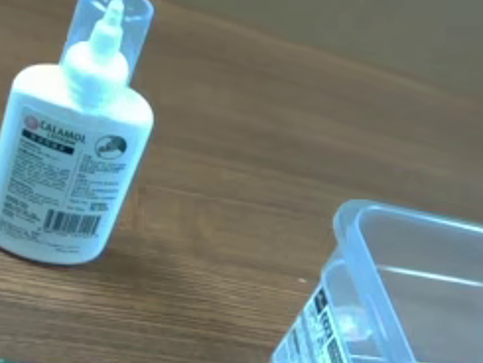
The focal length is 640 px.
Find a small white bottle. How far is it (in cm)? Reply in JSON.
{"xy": [77, 125], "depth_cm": 26.4}
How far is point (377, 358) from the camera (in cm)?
23.8
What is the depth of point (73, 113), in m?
0.261
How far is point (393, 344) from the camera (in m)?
0.214
